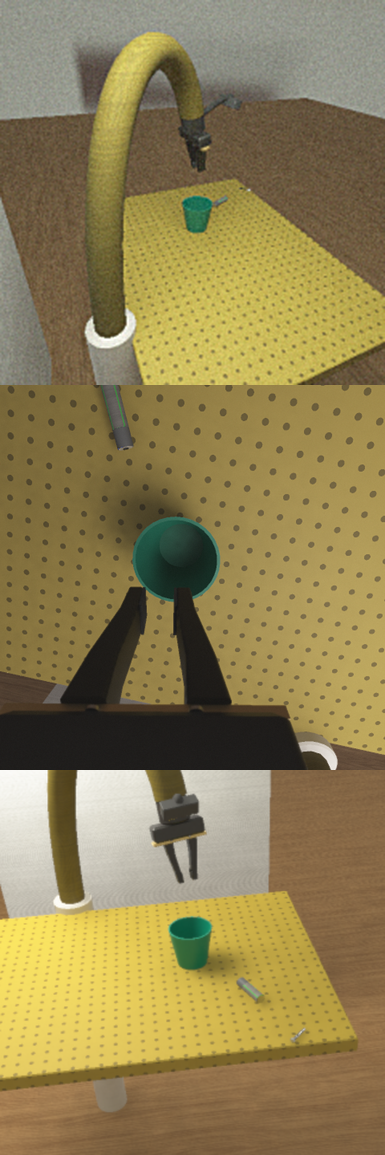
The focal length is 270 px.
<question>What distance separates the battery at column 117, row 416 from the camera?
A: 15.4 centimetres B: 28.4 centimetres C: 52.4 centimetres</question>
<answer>B</answer>
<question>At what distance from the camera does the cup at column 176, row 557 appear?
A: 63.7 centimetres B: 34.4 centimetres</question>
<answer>B</answer>
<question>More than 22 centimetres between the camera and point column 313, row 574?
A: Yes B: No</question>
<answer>A</answer>
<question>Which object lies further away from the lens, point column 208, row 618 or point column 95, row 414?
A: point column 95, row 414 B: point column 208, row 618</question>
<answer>B</answer>
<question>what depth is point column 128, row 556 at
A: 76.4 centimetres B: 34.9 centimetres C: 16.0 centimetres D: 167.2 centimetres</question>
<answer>B</answer>
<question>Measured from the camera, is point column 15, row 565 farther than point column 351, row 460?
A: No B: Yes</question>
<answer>B</answer>
